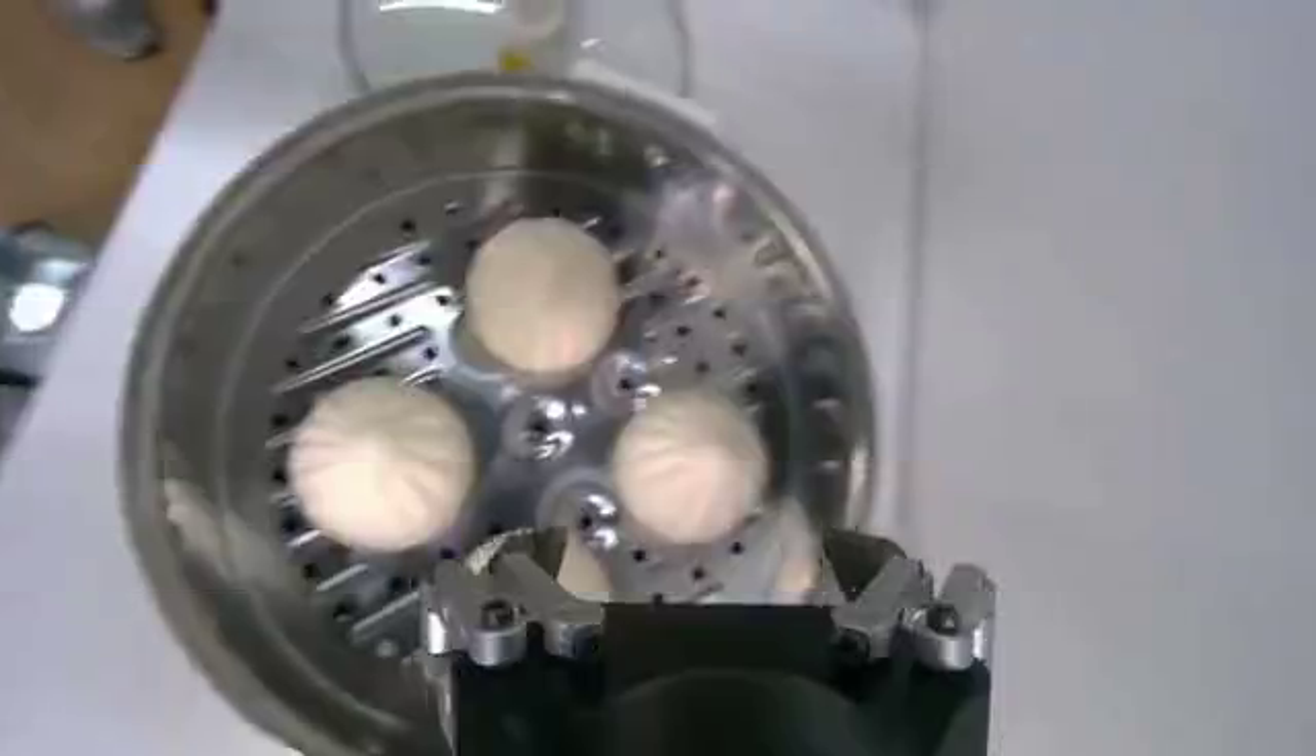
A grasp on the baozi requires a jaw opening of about 7.6 cm.
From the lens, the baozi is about 32.5 cm away.
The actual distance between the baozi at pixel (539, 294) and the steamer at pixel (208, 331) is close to 13.8 cm.
